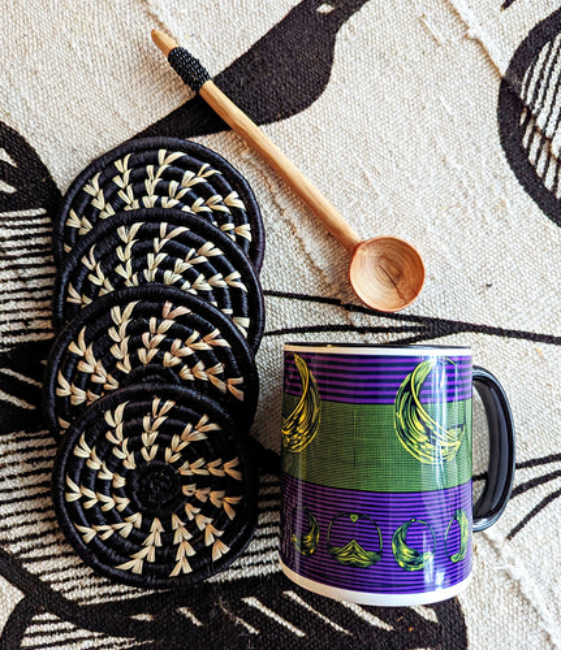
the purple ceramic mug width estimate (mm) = 96
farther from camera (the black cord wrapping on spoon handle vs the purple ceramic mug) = black cord wrapping on spoon handle
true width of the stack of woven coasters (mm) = 98
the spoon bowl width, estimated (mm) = 37
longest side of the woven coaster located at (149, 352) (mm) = 95
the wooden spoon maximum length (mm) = 187
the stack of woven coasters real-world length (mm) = 213
